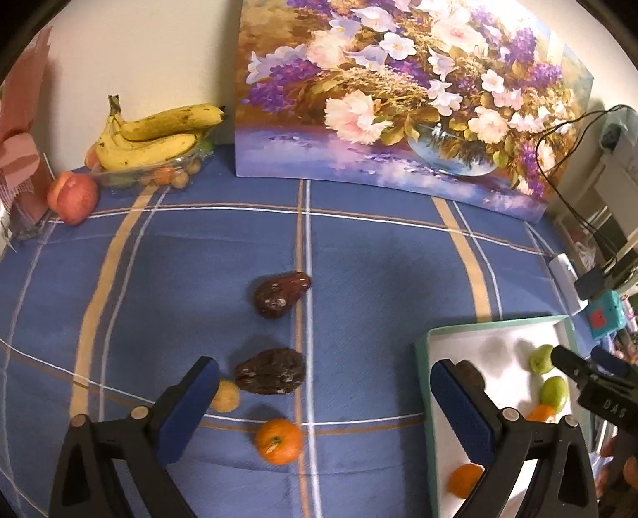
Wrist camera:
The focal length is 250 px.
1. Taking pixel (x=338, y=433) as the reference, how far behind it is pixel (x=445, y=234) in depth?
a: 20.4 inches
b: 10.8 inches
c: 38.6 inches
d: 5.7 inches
d: 5.7 inches
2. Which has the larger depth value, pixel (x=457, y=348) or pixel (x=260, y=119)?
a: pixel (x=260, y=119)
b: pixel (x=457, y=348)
a: pixel (x=260, y=119)
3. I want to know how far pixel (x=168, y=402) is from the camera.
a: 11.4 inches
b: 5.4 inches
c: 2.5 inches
c: 2.5 inches
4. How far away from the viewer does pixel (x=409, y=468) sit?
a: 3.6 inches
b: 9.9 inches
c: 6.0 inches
c: 6.0 inches
